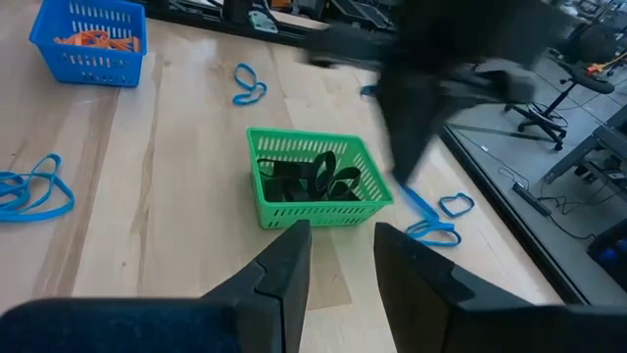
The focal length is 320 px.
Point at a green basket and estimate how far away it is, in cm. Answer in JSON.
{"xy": [284, 145], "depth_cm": 38.4}
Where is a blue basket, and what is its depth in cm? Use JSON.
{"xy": [79, 64], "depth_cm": 37.7}
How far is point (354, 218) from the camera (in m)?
0.362
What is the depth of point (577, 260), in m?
1.887
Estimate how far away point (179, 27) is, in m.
0.589
